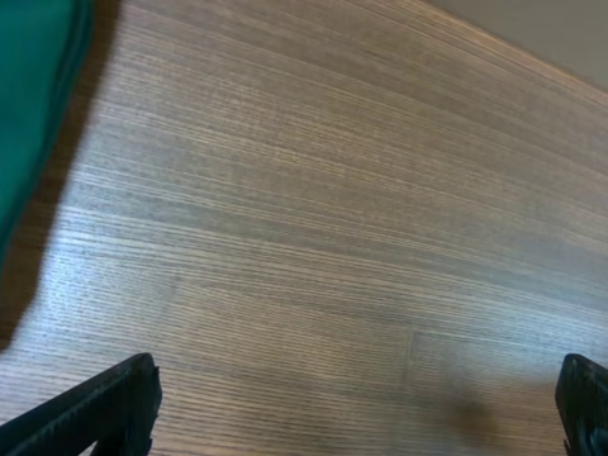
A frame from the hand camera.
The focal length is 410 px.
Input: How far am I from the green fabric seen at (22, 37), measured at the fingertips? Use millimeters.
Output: approx. 249 mm
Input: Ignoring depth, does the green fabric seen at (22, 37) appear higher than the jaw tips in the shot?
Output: yes
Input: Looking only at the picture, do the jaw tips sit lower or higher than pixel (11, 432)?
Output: higher
